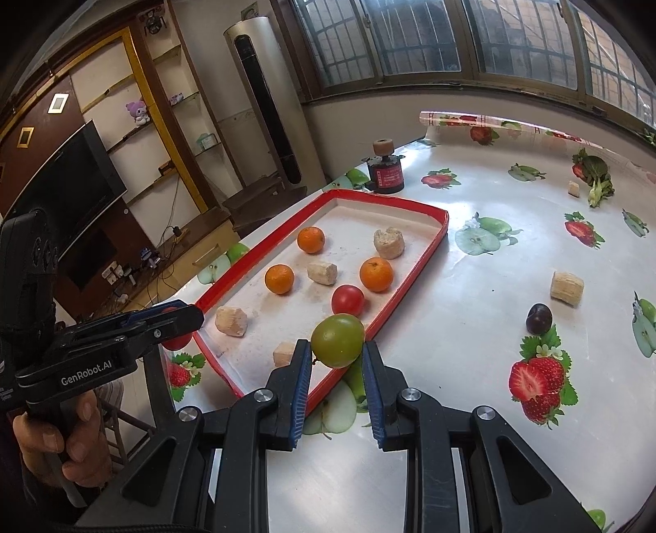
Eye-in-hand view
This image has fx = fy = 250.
From the viewpoint of someone looking back toward the camera, is the green fruit at (338,337) right of the dark plum at (540,319)?
[a] no [b] yes
Answer: b
Someone told to hand over the left one of the small chunk at (388,243) and the dark plum at (540,319), as seen in this photo, gives the small chunk at (388,243). Was that wrong?
[a] yes [b] no
Answer: b
If every pixel's x is replaced by image width minus x, does the small chunk at (388,243) then sit to the left or right of the beige chunk at (231,321)?
[a] right [b] left
Answer: b
From the camera's view, which of left or right makes the statement 'the green fruit at (338,337) lies to the ___ of the beige chunk at (231,321)' untrue?
[a] left [b] right
Answer: a
With equal real widths, which would appear narrower in the image: the small chunk at (388,243) or the dark plum at (540,319)?
[a] the small chunk [b] the dark plum
Answer: a
